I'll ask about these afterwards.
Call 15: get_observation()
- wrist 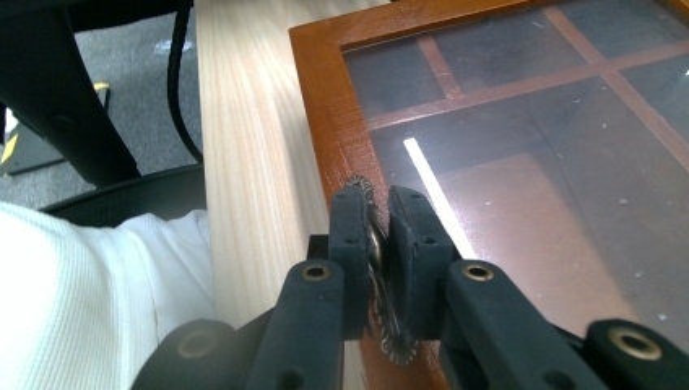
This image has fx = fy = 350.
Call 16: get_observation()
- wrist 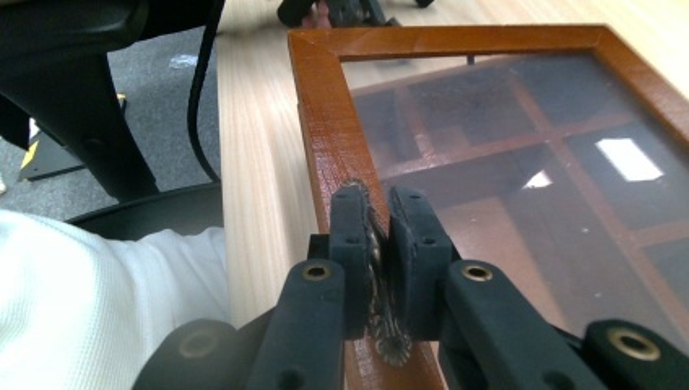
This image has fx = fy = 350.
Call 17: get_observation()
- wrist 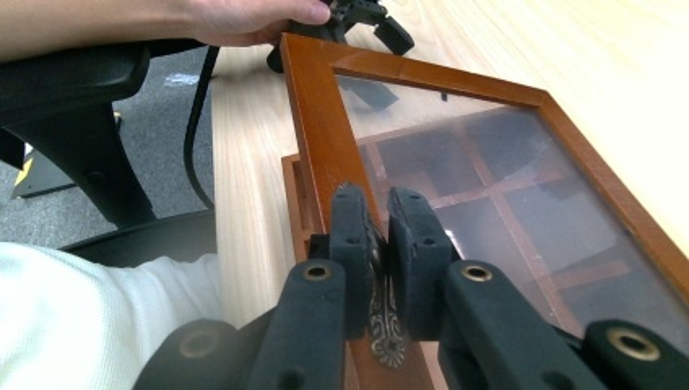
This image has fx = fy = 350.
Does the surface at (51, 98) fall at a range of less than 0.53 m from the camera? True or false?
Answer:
true
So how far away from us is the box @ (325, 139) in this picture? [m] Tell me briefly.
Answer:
About 0.169 m.
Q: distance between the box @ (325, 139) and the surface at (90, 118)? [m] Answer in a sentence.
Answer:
That's roughly 0.311 m.
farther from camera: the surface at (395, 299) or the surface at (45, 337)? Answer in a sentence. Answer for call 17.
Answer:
That's the surface at (45, 337).
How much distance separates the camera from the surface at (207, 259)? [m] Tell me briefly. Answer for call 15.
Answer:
Somewhere near 0.262 m.
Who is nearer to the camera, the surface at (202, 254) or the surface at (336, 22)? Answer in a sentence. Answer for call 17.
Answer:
The surface at (336, 22) sits closer.
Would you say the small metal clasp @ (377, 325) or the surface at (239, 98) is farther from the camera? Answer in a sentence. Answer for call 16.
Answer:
The surface at (239, 98) is farther.
